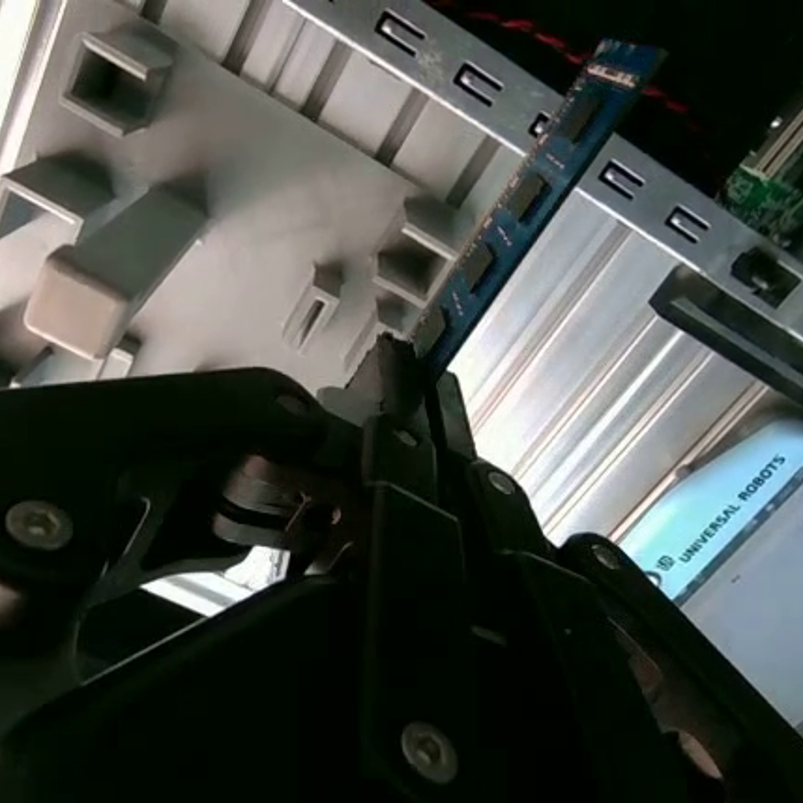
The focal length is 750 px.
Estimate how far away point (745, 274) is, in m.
0.199
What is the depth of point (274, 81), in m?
0.332
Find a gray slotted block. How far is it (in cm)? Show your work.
Location: (98, 281)
Endpoints: (79, 243), (148, 295)
Size in pixels = √((148 − 79)² + (295 − 243)²) = 86 px
True size ≈ 2.8 cm
Depth = focal length × true size / size in pixels = 750 × 2.8 / 86 = 24.4 cm
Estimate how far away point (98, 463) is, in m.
0.088
